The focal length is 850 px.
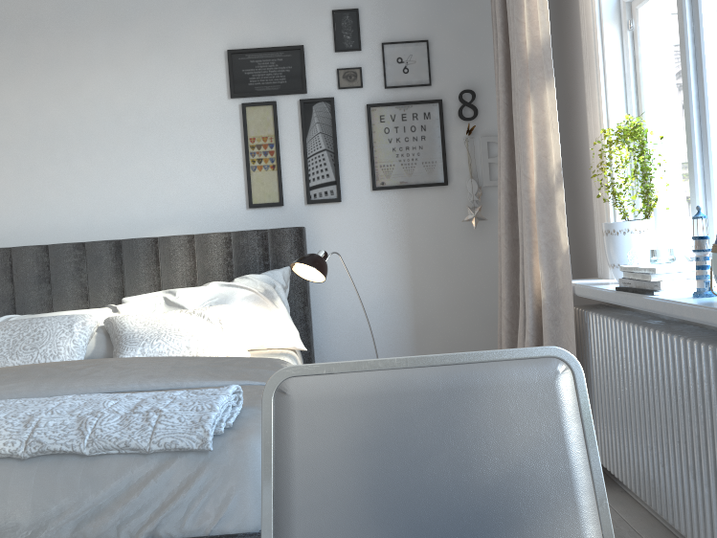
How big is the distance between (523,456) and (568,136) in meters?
2.77

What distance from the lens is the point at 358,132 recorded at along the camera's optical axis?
160 inches

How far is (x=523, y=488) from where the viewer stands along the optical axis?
3.52 ft

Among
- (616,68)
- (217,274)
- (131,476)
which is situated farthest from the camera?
(217,274)

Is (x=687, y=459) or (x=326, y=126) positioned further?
(x=326, y=126)

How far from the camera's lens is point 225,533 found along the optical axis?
1926 millimetres

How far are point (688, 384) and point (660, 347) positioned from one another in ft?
0.62

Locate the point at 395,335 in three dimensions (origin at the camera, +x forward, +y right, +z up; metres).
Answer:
(4.10, 0.18, -0.32)

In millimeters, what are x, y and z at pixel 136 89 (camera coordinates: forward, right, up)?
(4050, -1060, 857)

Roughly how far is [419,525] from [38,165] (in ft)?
11.4

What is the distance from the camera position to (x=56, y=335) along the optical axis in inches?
129

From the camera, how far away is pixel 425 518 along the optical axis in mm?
1066

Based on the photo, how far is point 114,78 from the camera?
405 cm

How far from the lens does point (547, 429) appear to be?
109cm

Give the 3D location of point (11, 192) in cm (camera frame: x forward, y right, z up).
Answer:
(406, -165, 36)

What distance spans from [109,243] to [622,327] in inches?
92.6

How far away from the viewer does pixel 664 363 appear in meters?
2.31

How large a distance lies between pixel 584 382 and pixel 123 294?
10.3ft

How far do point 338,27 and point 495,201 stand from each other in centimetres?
113

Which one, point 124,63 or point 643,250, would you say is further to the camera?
point 124,63

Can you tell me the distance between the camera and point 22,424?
78.7 inches

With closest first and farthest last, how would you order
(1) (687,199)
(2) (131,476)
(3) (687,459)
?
(2) (131,476), (3) (687,459), (1) (687,199)

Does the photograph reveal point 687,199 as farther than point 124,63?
No
